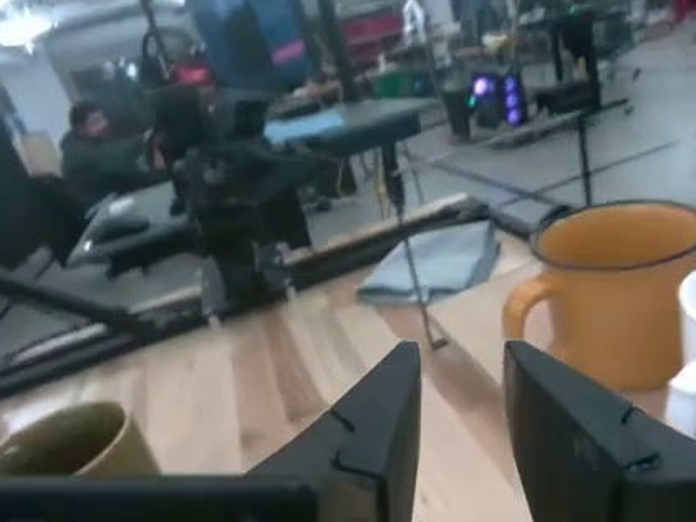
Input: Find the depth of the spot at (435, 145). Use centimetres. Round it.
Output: 507 centimetres.
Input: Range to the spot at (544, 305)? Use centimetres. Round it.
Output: 46 centimetres.
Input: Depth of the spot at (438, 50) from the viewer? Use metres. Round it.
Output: 4.79 metres.
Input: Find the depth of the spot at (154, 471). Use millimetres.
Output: 360 millimetres.
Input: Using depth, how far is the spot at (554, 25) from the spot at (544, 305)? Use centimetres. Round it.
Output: 479 centimetres.
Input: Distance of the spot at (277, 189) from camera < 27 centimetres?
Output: No.
